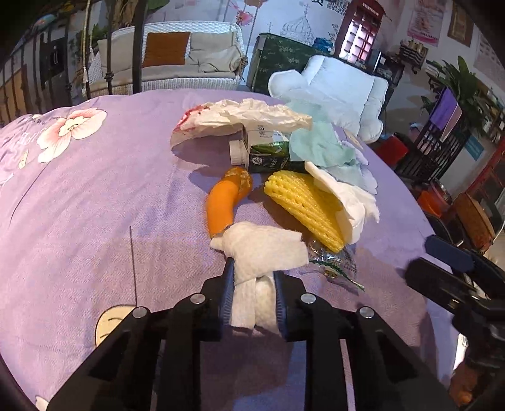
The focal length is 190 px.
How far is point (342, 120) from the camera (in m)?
0.942
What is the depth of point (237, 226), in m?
0.130
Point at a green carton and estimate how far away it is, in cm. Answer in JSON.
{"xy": [268, 155], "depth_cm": 17.8}
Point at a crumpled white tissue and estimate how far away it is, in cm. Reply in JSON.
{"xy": [262, 250], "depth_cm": 11.4}
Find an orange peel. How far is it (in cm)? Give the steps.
Location: (226, 198)
Endpoints: (208, 192), (235, 207)
Apparent span = √((235 − 208)² + (207 − 192)²) = 31 px
True span ≈ 2.5 cm
Depth = focal length × true span ÷ apparent span = 190 × 2.5 ÷ 31 = 15.3 cm
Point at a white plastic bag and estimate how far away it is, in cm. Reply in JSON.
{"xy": [240, 117], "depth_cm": 12.1}
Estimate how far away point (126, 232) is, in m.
0.129
